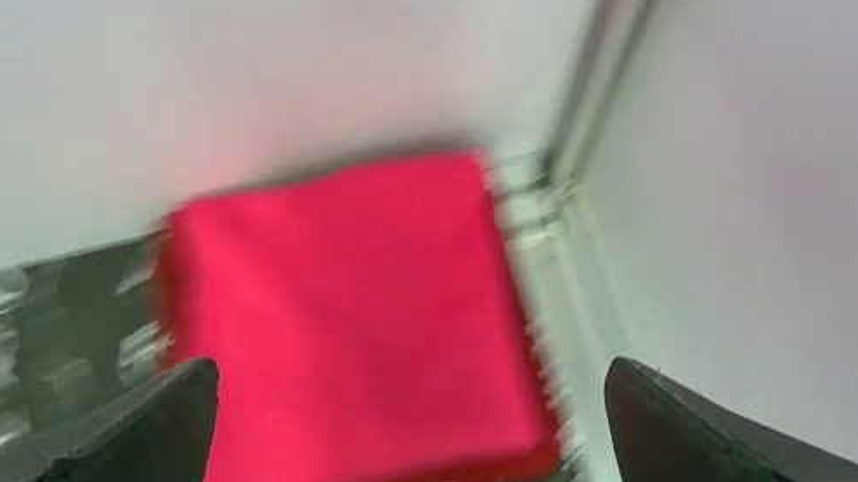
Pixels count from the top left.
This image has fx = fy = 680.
To line the gripper up with the pink cloth at (351, 300), it needs to move 4.2cm left.
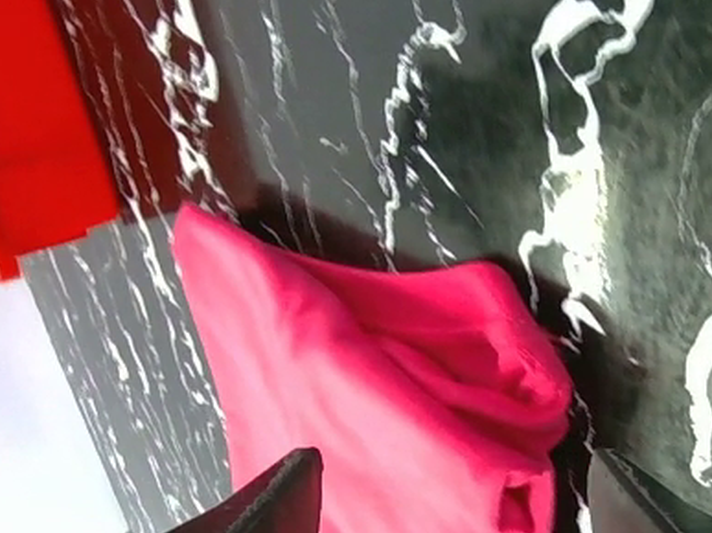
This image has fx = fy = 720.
To line the gripper up with the pink cloth at (427, 388), it needs to move 0.8cm left.
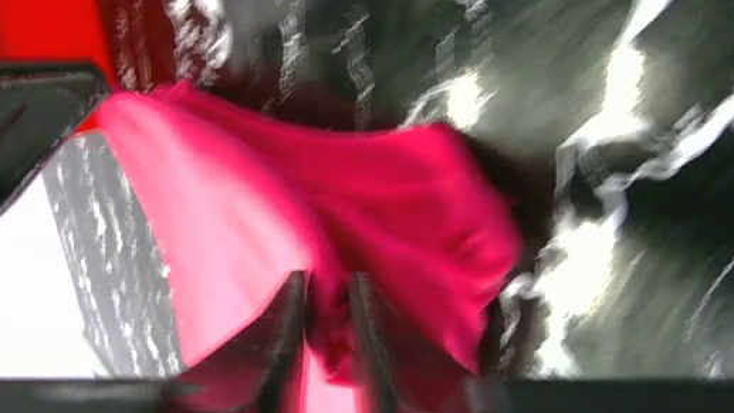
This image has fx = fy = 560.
To line the gripper up with the pink cloth at (252, 199), it needs to move 2.7cm left.
